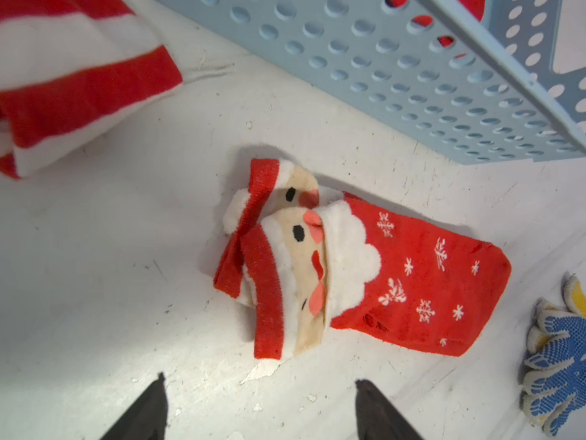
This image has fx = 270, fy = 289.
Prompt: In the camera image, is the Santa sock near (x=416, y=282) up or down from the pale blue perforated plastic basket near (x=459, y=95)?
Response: down

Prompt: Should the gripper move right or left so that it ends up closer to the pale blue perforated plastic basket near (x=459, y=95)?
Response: right

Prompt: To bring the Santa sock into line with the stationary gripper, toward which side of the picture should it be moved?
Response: left

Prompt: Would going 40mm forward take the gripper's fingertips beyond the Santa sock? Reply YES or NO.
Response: NO

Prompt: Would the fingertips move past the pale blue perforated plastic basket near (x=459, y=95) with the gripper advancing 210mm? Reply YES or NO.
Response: YES

